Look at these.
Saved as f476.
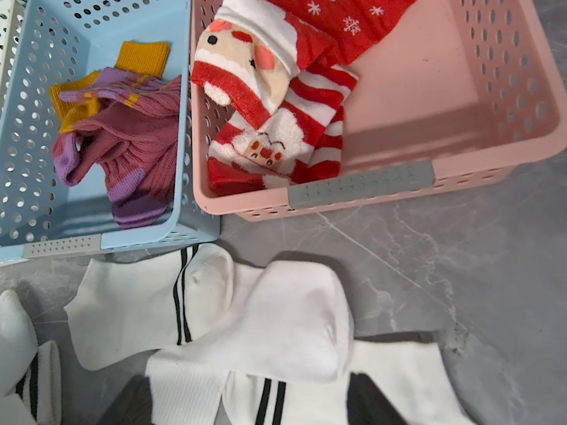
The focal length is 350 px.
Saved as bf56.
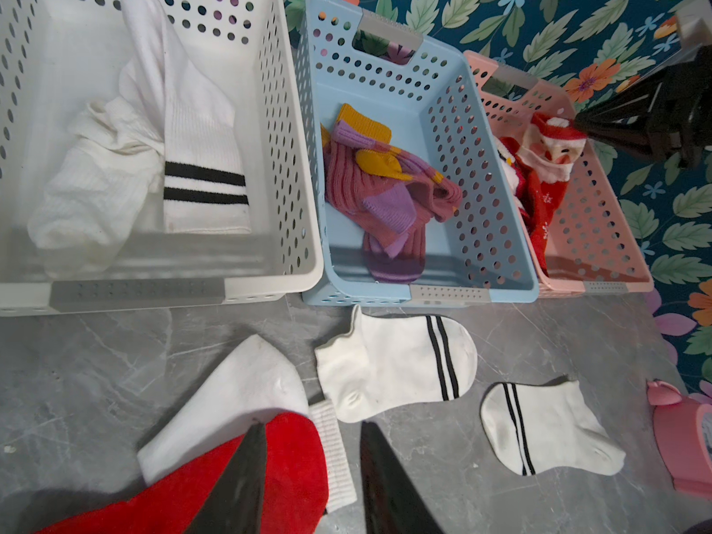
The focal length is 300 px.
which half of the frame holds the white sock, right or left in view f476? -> Left.
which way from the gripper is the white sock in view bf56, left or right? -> Right.
